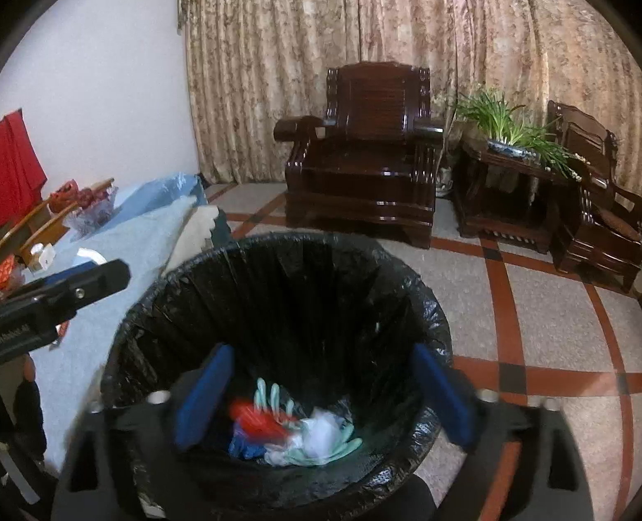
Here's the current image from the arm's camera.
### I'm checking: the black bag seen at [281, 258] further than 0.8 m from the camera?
no

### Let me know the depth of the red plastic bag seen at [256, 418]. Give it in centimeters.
32.5 cm

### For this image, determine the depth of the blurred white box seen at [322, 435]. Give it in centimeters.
30.0 cm

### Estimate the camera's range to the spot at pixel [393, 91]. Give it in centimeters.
135.9 cm

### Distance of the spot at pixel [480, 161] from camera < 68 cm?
no

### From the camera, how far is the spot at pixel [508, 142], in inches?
38.3 in

